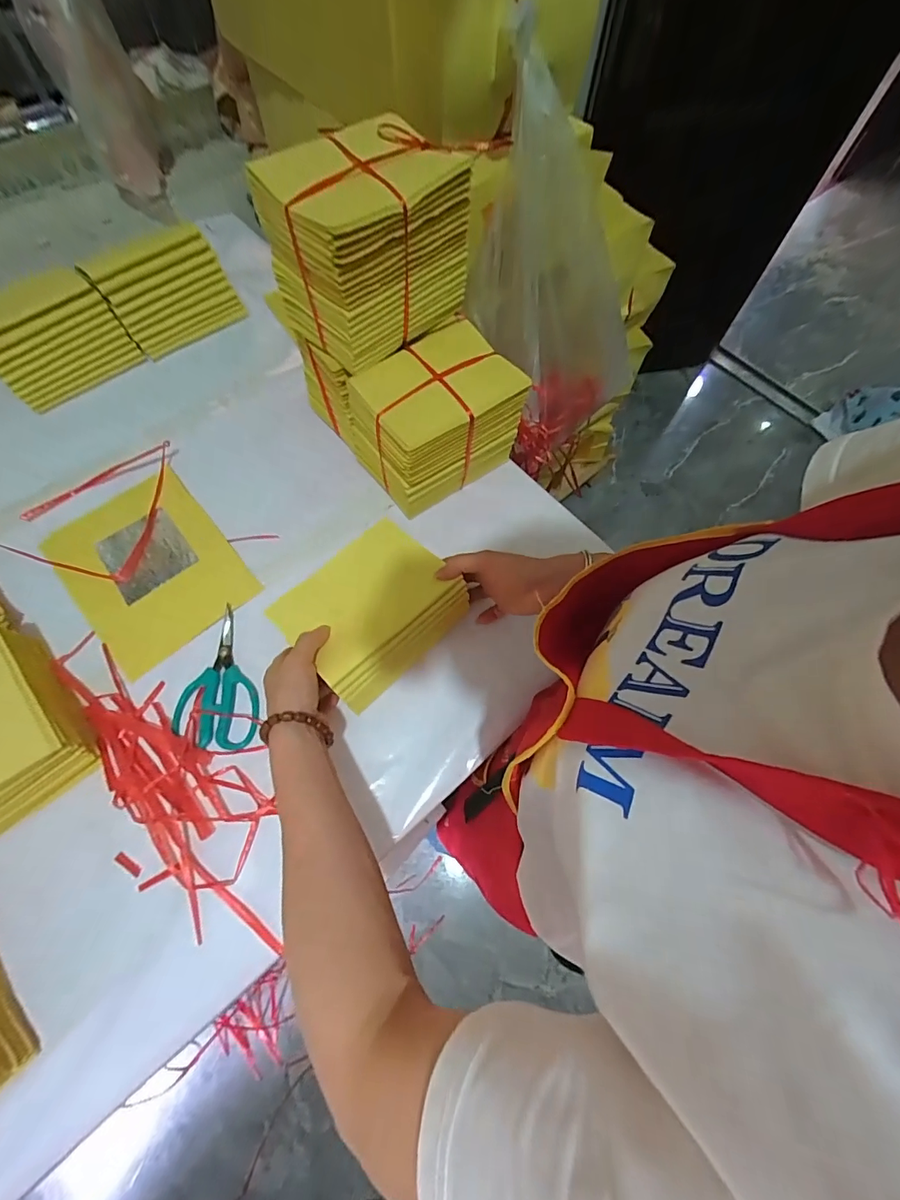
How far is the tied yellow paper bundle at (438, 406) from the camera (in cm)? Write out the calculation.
Edge pixels: (360, 462), (518, 368)
Physical size ~ 21.6 cm
Size in the image = sqrt((518 - 360)**2 + (462 - 368)**2) = 184 px
Focal length ~ 450 px
Distance from the camera = focal length * physical size / size in the image = 450 * 21.6 / 184 = 52.8 cm
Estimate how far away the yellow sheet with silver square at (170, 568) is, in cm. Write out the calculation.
Edge pixels: (104, 503), (199, 636)
Physical size ~ 18.9 cm
Size in the image = sqrt((199 - 104)**2 + (636 - 503)**2) = 163 px
Distance from the camera = focal length * physical size / size in the image = 450 * 18.9 / 163 = 52.2 cm
